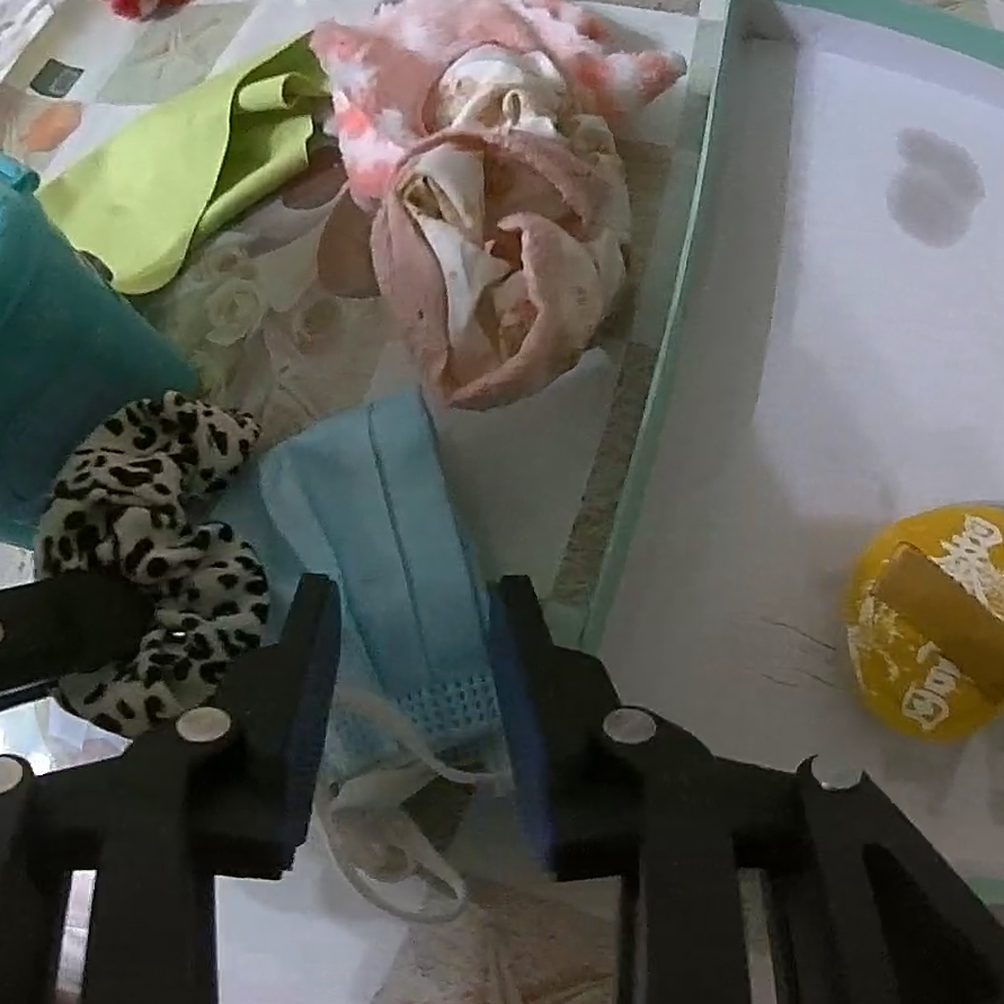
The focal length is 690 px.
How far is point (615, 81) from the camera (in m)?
0.162
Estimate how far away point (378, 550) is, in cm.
14.3
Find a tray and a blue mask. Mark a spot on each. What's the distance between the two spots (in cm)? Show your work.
Tray: at (960, 272), depth ≈ 14.2 cm
Blue mask: at (347, 500), depth ≈ 15.0 cm
Offset in the image plane ≈ 17.4 cm
Depth offset = 15.0 − 14.2 = 0.8 cm
Distance = √(offset in the image plane² + depth offset²) = √(17.4² + 0.8²) = 17.4 cm
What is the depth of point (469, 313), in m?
0.119
